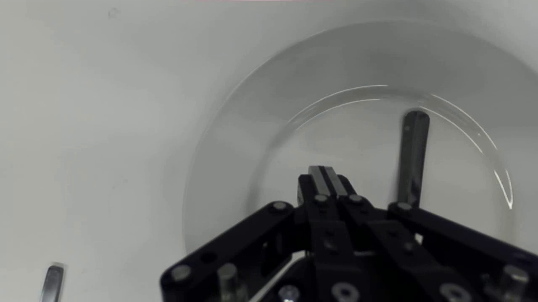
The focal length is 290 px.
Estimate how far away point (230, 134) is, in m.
0.185
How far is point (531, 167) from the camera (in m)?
0.190
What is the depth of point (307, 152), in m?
0.199
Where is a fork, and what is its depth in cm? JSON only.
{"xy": [413, 157], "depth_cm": 19.5}
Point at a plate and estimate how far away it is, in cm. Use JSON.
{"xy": [223, 168], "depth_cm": 18.9}
